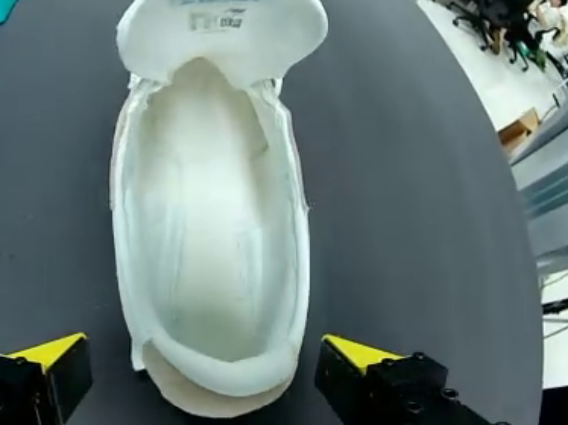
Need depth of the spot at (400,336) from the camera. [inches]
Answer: around 9.4in
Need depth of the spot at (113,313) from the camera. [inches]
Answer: around 7.0in
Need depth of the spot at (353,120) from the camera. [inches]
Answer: around 11.7in
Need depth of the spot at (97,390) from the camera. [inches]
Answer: around 6.2in
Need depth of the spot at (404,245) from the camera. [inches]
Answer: around 10.5in
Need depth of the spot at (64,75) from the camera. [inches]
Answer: around 8.7in
